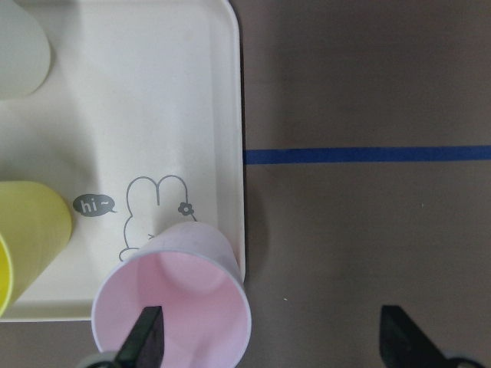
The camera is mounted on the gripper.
[INFO] tool tip to the cream tray near (x=192, y=100) along axis (cm): 9
[INFO] tool tip to the yellow cup near (x=30, y=230) along axis (cm): 3
[INFO] wrist frame vert delta from the gripper's centerline to the yellow cup near (x=30, y=230) (cm; positive means up): +3
[INFO] the cream tray near (x=192, y=100) lateral side relative to the gripper: left
[INFO] the yellow cup near (x=30, y=230) lateral position vs fingertips (cm; positive means right): -13
